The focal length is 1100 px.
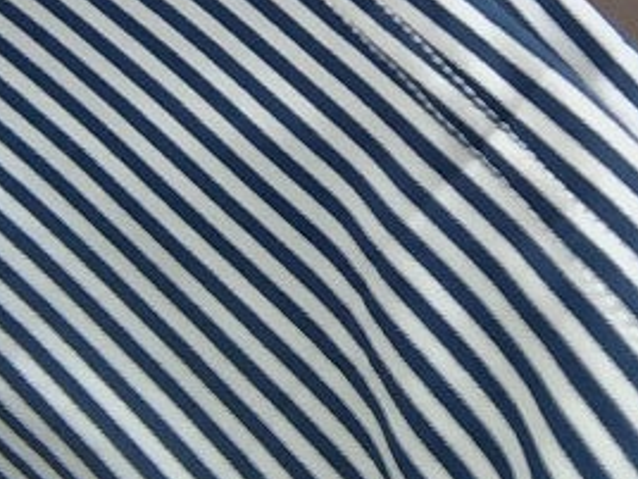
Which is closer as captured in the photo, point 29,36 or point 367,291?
point 367,291

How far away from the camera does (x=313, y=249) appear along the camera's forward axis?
0.200 metres

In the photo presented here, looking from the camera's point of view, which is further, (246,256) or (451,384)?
(246,256)

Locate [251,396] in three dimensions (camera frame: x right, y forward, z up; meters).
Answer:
(-0.012, 0.199, -0.028)

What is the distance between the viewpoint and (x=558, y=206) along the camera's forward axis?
18.1 cm

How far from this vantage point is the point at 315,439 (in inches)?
7.67

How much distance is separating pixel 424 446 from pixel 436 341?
18 millimetres

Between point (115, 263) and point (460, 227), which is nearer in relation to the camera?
point (460, 227)

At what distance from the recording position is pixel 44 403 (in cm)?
20.7

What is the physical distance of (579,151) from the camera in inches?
7.21

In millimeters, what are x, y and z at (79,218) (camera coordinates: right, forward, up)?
(-45, 213, 4)

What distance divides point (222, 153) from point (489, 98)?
0.051 meters

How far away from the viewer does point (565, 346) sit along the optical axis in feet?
0.572

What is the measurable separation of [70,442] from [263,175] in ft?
0.196

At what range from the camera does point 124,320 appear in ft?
0.681

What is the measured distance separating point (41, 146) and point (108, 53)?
0.072 ft

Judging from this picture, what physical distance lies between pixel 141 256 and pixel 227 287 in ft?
0.059

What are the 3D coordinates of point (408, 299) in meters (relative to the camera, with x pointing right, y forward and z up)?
(0.015, 0.188, -0.010)

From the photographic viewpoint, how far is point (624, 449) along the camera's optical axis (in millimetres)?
167

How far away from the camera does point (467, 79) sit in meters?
0.191
